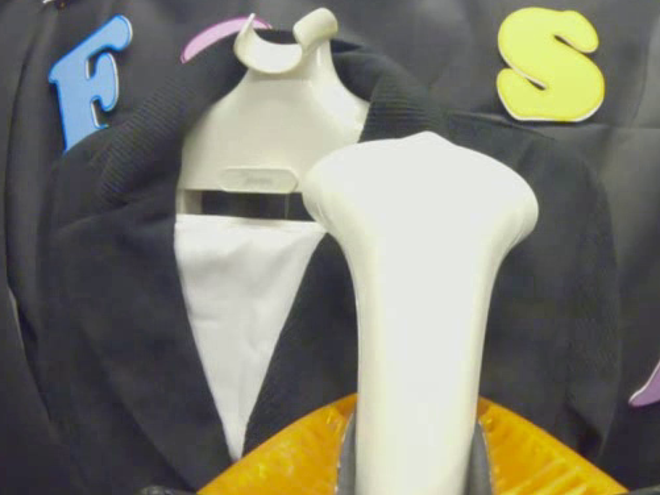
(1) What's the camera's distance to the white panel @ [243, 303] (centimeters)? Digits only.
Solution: 23.3
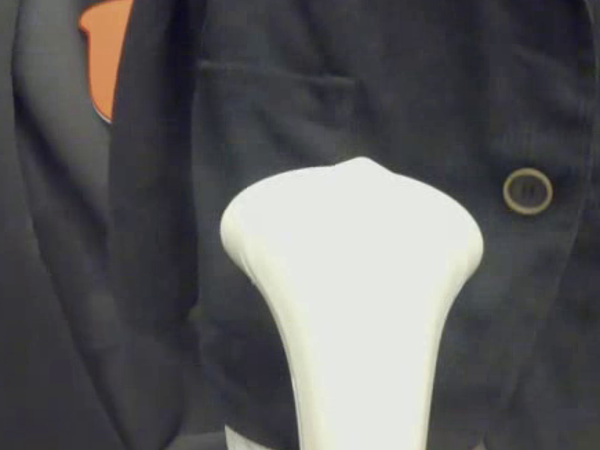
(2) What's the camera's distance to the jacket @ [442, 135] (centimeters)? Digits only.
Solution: 18.8
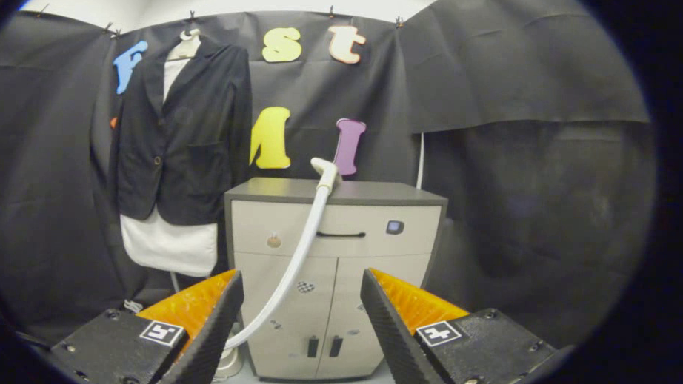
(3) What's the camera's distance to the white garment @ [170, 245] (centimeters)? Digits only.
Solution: 53.7
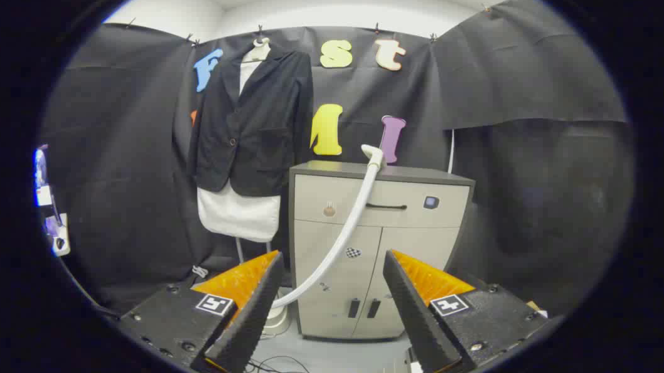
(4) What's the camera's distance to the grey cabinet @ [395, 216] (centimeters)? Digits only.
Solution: 53.8
